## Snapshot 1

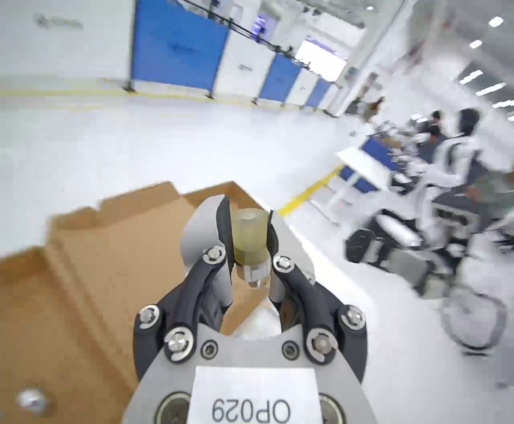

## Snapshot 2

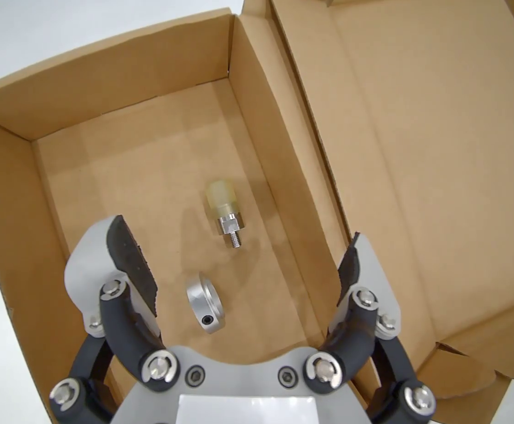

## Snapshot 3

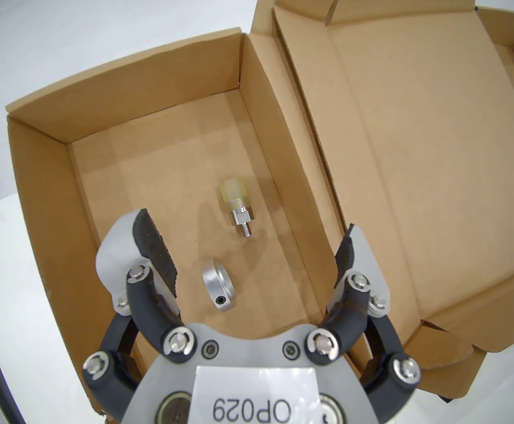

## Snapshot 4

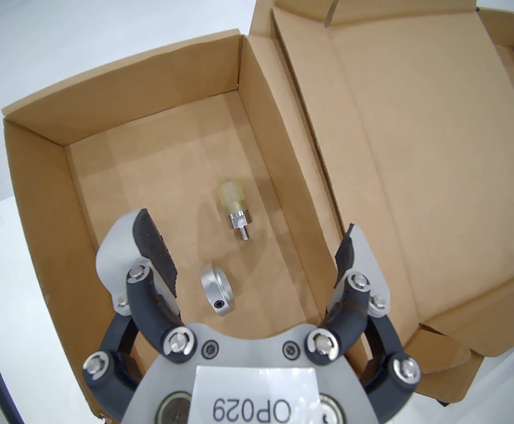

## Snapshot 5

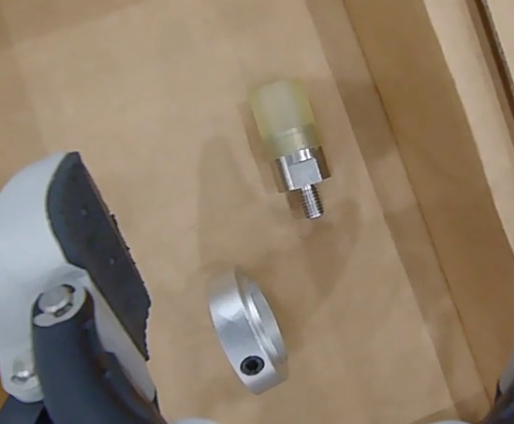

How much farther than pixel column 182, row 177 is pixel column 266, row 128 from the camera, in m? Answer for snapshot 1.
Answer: Roughly 1.87 m.
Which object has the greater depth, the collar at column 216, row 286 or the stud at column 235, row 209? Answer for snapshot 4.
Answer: The stud.
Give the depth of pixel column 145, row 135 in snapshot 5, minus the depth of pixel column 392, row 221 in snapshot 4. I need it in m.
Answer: 0.04 m.
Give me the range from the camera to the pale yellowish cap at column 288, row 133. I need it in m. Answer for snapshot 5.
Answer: Roughly 0.19 m.
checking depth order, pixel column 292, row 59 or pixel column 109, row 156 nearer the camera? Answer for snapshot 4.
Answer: Pixel column 292, row 59.
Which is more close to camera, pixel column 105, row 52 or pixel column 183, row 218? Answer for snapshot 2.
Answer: Pixel column 105, row 52.
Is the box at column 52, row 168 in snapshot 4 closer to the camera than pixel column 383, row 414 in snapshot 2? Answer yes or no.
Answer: No.
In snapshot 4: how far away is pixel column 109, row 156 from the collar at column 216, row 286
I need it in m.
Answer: Roughly 0.18 m.
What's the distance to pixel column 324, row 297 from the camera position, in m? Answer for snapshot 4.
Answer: Roughly 0.19 m.
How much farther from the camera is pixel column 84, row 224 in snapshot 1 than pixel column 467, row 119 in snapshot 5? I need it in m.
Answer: 0.22 m.
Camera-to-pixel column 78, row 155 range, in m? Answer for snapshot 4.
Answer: Roughly 0.19 m.
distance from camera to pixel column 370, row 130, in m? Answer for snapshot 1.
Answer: Roughly 6.69 m.
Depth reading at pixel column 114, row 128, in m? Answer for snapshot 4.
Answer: Roughly 0.20 m.
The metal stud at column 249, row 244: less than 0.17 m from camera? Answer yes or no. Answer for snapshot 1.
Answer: Yes.
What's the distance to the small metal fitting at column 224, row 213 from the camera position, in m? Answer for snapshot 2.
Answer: Roughly 0.19 m.
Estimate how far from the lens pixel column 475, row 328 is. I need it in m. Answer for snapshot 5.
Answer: Roughly 0.19 m.
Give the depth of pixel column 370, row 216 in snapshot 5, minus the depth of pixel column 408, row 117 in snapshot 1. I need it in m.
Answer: -5.42 m.
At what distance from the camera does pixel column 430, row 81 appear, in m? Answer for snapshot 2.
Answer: Roughly 0.19 m.
